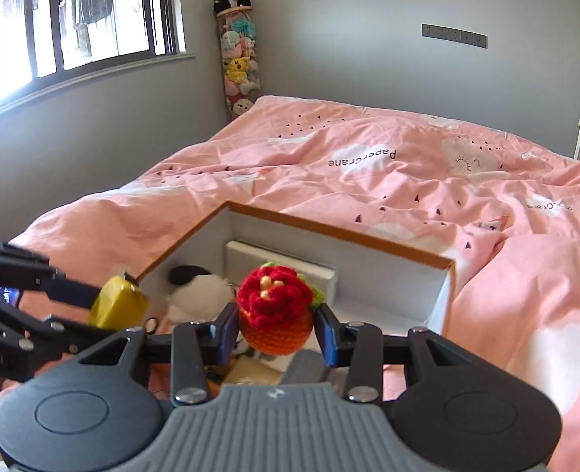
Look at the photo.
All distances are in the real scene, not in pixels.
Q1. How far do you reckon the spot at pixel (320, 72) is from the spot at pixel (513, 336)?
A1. It's about 207.3 centimetres.

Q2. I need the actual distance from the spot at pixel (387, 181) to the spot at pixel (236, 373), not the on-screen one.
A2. Close to 51.8 centimetres.

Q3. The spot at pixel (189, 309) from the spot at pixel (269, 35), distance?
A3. I'd say 227.2 centimetres.

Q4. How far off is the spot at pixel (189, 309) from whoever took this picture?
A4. 31.1 centimetres.

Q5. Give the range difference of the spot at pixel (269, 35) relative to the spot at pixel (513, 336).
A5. The spot at pixel (269, 35) sits 162.9 centimetres further back.

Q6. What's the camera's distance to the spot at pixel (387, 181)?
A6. About 62.4 centimetres.

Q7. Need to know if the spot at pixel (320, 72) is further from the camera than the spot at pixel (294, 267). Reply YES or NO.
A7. YES.

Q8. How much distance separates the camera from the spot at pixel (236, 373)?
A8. Maybe 26.8 centimetres.

